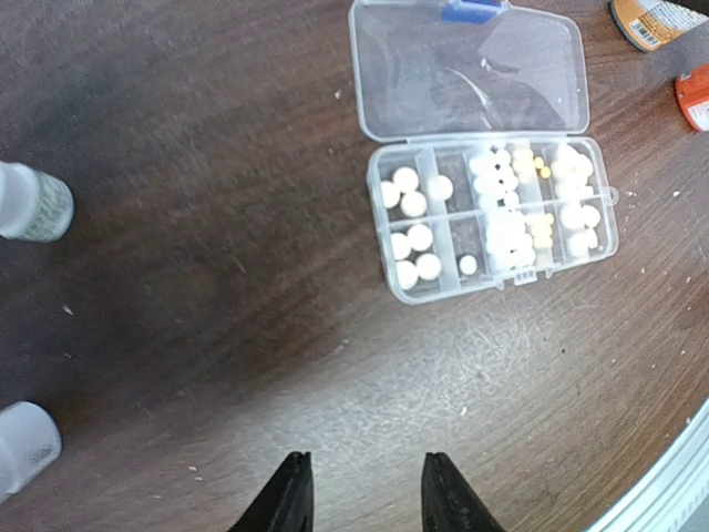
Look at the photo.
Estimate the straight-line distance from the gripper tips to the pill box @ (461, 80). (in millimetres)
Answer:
179 mm.
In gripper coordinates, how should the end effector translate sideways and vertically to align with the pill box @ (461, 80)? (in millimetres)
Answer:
Right 48 mm, then up 109 mm.
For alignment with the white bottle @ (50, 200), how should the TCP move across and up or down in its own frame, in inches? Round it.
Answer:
Left 5 in, then up 3 in.
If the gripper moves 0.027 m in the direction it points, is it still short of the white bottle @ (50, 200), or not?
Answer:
Yep.
